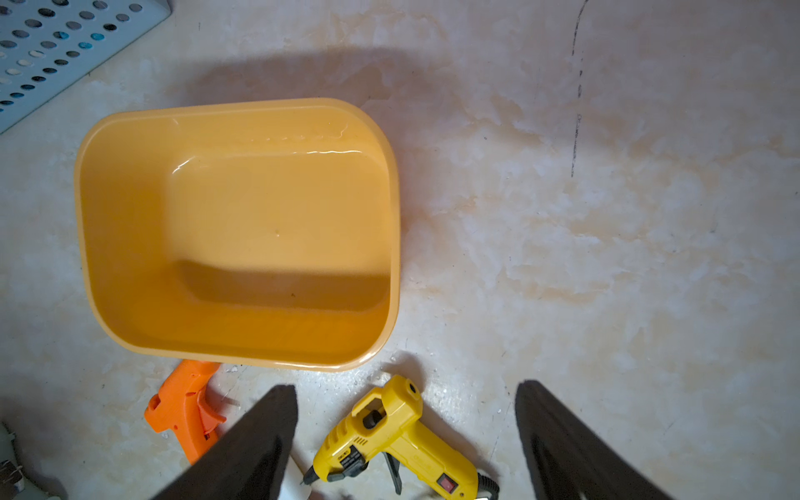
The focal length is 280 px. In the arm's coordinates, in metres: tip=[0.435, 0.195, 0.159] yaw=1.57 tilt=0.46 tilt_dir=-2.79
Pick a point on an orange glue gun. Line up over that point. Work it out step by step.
Orange glue gun: at (179, 410)
Going straight down, the gripper lands at: (431, 303)
Error right in the image ≈ -0.240 m
Error up in the image ≈ -0.105 m
Image right, in the arm's axes = (cos(yaw), sin(yaw)) = (cos(1.57), sin(1.57)) = (0.001, 1.000)
Image up, in the arm's axes = (-sin(yaw), cos(yaw)) = (-1.000, 0.001)
Move = error right * image right + error up * image up = -0.240 * (0.001, 1.000) + (-0.105) * (-1.000, 0.001) = (0.105, -0.240) m
Goal = tip + move = (0.435, 0.195) + (0.105, -0.240) = (0.540, -0.045) m
Distance to move = sqrt(0.105^2 + (-0.240)^2) = 0.262 m
Lined up already (within 0.02 m)? 0.262 >= 0.02, so no
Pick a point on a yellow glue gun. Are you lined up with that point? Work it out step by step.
Yellow glue gun: at (381, 426)
Going straight down, the gripper lands at: (431, 303)
Error right in the image ≈ -0.038 m
Error up in the image ≈ -0.092 m
Image right, in the arm's axes = (cos(yaw), sin(yaw)) = (cos(1.57), sin(1.57)) = (0.001, 1.000)
Image up, in the arm's axes = (-sin(yaw), cos(yaw)) = (-1.000, 0.001)
Move = error right * image right + error up * image up = -0.038 * (0.001, 1.000) + (-0.092) * (-1.000, 0.001) = (0.092, -0.038) m
Goal = tip + move = (0.435, 0.195) + (0.092, -0.038) = (0.527, 0.157) m
Distance to move = sqrt(0.092^2 + (-0.038)^2) = 0.100 m
Lined up (within 0.02 m)? 0.100 >= 0.02, so no
